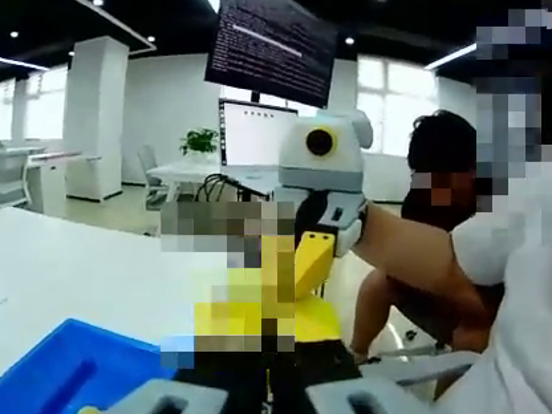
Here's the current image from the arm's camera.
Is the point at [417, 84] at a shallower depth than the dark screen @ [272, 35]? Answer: No.
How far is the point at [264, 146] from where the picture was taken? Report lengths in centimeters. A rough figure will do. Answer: Roughly 95 centimeters.
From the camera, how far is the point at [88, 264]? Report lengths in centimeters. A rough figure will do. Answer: Depth: 52 centimeters.
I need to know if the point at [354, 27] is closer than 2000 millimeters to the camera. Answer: No.
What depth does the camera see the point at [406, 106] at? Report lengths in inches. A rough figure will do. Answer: I'd say 162 inches.
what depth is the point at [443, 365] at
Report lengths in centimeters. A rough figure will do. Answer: I'd estimate 40 centimeters.
